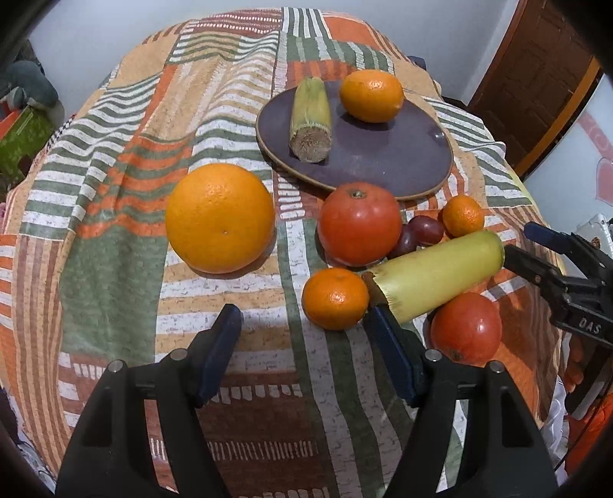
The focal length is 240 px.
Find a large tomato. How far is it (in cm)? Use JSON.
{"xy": [360, 222], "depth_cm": 12.0}
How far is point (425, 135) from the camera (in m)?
0.21
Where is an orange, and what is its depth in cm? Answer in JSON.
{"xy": [220, 211], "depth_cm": 10.3}
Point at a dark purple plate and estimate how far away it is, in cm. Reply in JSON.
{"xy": [405, 156], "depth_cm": 20.1}
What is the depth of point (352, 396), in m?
0.10
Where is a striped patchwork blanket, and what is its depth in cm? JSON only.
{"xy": [307, 415], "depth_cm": 9.4}
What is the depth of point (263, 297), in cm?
13.1
